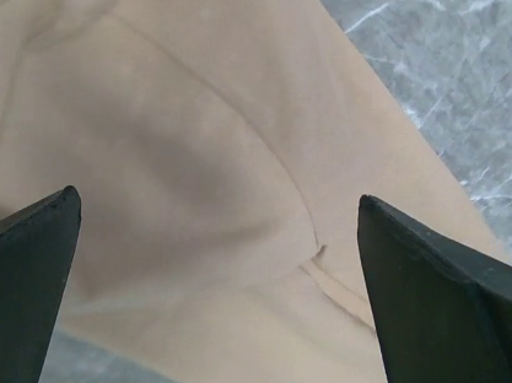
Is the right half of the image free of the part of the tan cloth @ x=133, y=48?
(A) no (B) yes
B
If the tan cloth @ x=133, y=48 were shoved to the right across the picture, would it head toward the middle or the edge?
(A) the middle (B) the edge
A
